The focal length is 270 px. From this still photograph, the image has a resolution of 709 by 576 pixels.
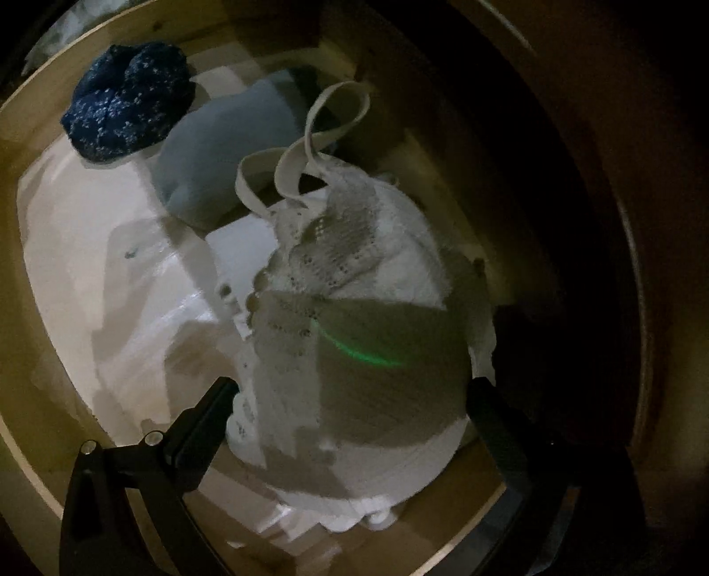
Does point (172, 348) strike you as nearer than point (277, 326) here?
No

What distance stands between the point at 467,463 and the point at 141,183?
0.882 feet

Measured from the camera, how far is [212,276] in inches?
4.88

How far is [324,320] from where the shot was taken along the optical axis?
0.08 m

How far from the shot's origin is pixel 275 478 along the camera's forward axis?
73 mm

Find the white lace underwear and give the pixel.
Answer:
[355,310]

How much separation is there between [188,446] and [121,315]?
0.09 meters

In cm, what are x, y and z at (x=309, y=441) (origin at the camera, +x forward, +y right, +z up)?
(7.1, -1.3, -4.1)

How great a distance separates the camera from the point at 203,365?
119 millimetres

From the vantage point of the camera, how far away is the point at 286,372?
7.5 cm

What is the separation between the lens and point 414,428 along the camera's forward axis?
0.08m

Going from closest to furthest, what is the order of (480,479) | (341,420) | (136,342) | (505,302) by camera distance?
(341,420), (136,342), (480,479), (505,302)

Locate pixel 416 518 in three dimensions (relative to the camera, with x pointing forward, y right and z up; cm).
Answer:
(13.2, 4.1, -14.1)

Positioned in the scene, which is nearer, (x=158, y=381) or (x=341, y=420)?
(x=341, y=420)

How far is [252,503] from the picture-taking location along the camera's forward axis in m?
0.12

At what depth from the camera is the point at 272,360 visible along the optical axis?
2.98 inches

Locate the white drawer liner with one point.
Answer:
(111, 275)

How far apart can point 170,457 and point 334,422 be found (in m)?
0.05

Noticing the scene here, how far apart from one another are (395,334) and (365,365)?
0.041ft
